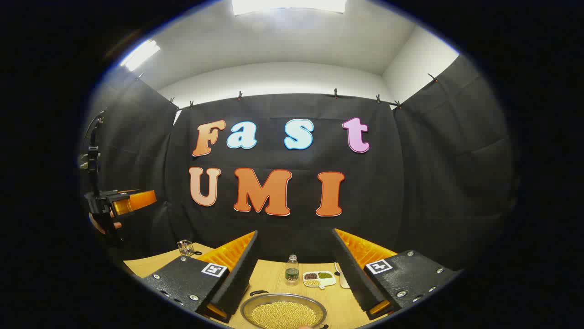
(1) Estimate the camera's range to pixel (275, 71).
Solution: Approximately 1.727 metres.
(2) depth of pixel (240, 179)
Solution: Approximately 0.848 metres.
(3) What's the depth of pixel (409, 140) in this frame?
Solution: Approximately 0.866 metres.
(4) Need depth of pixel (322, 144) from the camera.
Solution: Approximately 0.924 metres.
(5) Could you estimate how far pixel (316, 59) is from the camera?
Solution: Approximately 1.724 metres.
